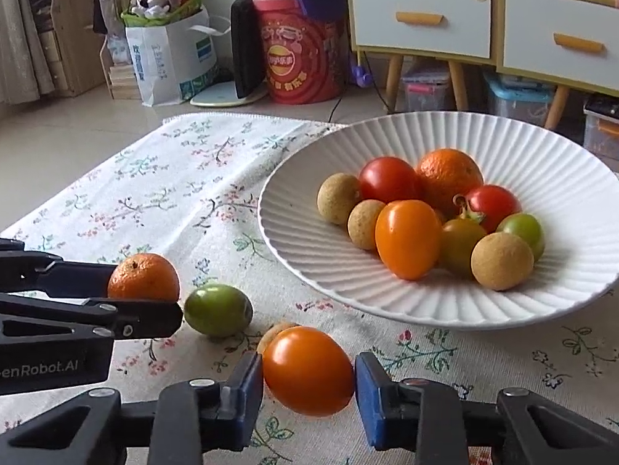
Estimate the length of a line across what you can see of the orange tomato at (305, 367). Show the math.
True size ≈ 2.8 cm
Opposite edges: (297, 413), (312, 327)
Apparent size = sqrt((312 - 297)^2 + (413 - 327)^2) = 87 px
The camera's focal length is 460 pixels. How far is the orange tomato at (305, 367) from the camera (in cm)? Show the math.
Depth = focal length * true size / apparent size = 460 * 2.8 / 87 = 14.8 cm
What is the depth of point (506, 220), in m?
0.215
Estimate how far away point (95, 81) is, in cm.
195.9
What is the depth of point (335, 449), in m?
0.174
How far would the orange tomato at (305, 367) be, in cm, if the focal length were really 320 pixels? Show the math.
Depth = focal length * true size / apparent size = 320 * 2.8 / 87 = 10.3 cm
